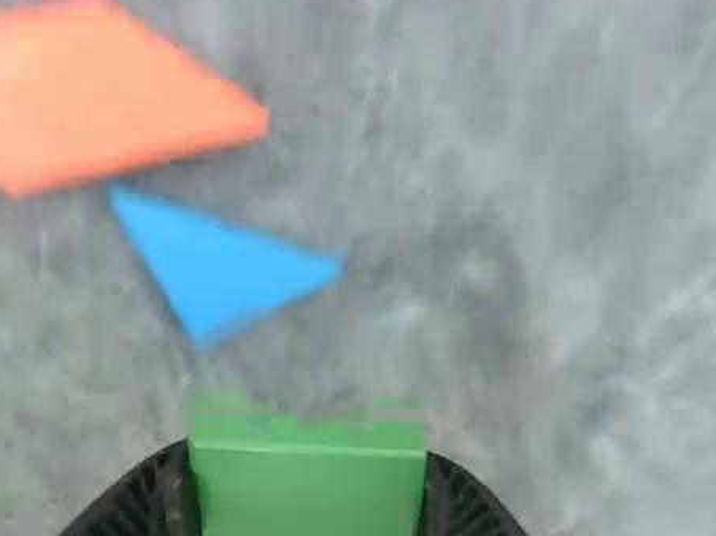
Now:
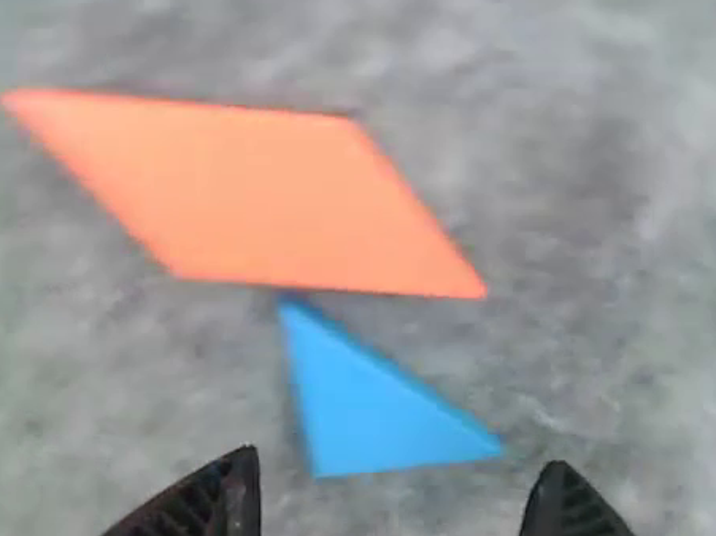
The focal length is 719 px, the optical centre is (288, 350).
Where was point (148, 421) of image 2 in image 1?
[43, 344]
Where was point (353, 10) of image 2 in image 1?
out of view
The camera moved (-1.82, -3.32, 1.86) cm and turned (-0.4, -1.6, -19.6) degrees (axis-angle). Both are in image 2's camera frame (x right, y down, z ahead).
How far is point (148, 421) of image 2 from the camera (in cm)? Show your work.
In image 1: (43, 344)
Lens distortion: small
Corrected for the turn = (43, 344) rotated by (0.4, 1.6, 19.6) degrees = (82, 261)
Parallax in y = 261 - 421 = -160 px
Pixels from centre = 261 - 350 = -89 px
Depth = (focal length · move down - pixels from centre · move ahead) / parallax = (719 · (-3.32) - (-89) · 1.86) / (-160) = (-2387.08 - (-165.54)) / (-160) = -2221.54 / (-160) = 13.9 cm
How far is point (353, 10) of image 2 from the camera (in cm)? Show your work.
In image 1: out of view, so can't triangulate
Depth ≈ 11.0 cm
